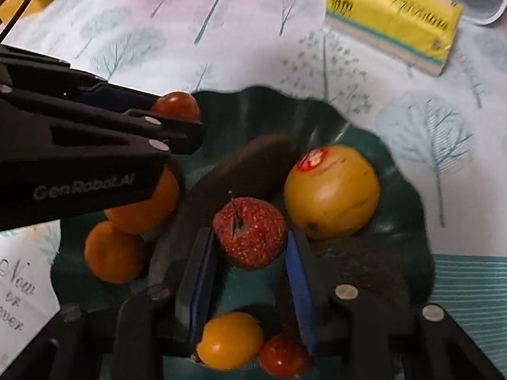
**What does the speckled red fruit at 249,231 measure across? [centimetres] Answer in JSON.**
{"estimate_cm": 2.7}

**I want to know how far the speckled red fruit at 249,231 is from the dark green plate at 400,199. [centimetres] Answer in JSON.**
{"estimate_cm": 10.7}

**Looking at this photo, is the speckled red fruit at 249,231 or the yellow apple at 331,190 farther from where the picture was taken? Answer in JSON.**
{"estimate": "yellow apple"}

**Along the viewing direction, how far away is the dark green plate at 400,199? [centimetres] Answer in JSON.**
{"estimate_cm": 16.1}

